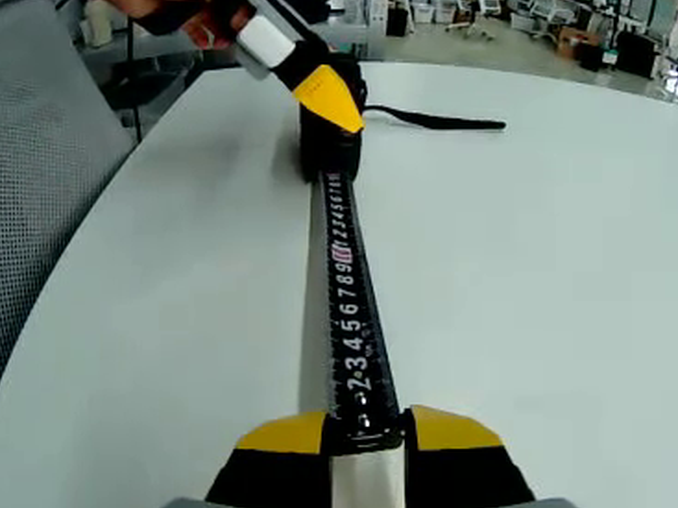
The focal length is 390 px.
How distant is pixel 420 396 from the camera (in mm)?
171

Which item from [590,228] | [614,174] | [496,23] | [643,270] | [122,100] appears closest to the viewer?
[643,270]

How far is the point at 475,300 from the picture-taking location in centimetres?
21.2

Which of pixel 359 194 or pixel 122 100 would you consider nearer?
pixel 359 194

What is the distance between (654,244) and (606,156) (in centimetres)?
14.9

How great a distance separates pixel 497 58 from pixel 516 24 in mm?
1569

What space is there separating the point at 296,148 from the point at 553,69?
409.5 centimetres

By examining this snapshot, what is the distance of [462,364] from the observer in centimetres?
18.2

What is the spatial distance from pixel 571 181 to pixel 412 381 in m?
0.251

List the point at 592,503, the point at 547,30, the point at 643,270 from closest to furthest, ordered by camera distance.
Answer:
the point at 592,503
the point at 643,270
the point at 547,30

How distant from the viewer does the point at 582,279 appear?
21.9 cm

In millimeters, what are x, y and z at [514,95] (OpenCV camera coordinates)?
(237, -215, 460)

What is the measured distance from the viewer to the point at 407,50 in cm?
331.3

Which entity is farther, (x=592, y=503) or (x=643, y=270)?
(x=643, y=270)

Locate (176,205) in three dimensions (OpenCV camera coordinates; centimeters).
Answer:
(-12.3, -3.4, 27.5)

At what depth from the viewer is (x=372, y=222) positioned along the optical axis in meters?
0.262

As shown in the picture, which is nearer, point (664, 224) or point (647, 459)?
point (647, 459)

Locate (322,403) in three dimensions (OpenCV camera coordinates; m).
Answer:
(-0.008, 0.068, 0.169)

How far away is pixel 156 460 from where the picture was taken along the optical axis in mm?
144

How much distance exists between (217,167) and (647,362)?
34.5 centimetres

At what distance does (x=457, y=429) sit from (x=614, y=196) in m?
0.312

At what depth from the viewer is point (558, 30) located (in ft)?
12.010

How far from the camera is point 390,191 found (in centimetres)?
28.7
